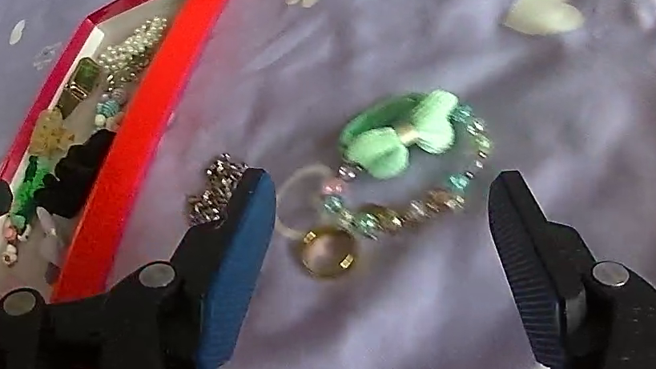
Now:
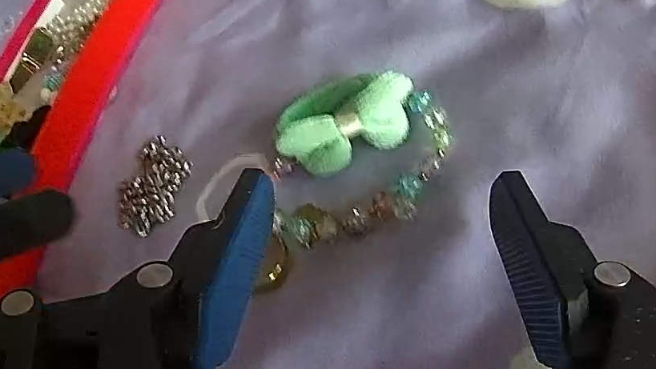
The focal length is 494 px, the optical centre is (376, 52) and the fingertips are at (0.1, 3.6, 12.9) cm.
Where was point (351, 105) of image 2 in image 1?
[406, 119]
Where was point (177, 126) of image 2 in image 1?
[241, 145]
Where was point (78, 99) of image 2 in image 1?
[138, 125]
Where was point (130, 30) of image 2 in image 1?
[185, 61]
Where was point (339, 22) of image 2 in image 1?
[386, 50]
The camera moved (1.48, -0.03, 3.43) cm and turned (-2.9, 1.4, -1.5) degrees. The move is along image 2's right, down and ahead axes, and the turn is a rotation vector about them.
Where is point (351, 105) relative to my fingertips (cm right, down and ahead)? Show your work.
Same point in image 1: (406, 119)
Lens distortion: small
Corrected for the turn = (406, 119) rotated by (2.9, -1.4, 1.5) degrees = (392, 94)
Shift in x = 392 - 351 = 41 px
Pixels from centre = 392 - 376 = 16 px
Depth = (focal length * move right - pixels from centre * move ahead) / shift = (494 * 1.48 - 16 * 3.43) / 41 = (731.12 - 54.88) / 41 = 676.24 / 41 = 16.5 cm
Right of the camera = (x - centre x) * depth / focal length = (351 - 376) * 16.5 / 494 = -0.8 cm
Down from the camera = (y - centre y) * depth / focal length = (105 - 52) * 16.5 / 494 = 1.8 cm
From the fingertips = (right, down, depth) - fingertips = (-0.8, 1.8, 16.5) - (0.1, 3.6, 12.9) = (-0.9, -1.8, 3.6) cm
Between the fingers? no
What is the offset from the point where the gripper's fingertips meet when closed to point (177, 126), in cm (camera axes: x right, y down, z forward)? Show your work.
Same point in image 1: (241, 145)
Lens distortion: too large to triangulate
Depth by eye ~ 21.6 cm
Right of the camera ~ -9.3 cm
Down from the camera ~ 3.5 cm
From the fingertips = (right, down, depth) - fingertips = (-9.3, 3.5, 21.6) - (0.1, 3.6, 12.9) = (-9.4, -0.1, 8.7) cm
Between the fingers? no
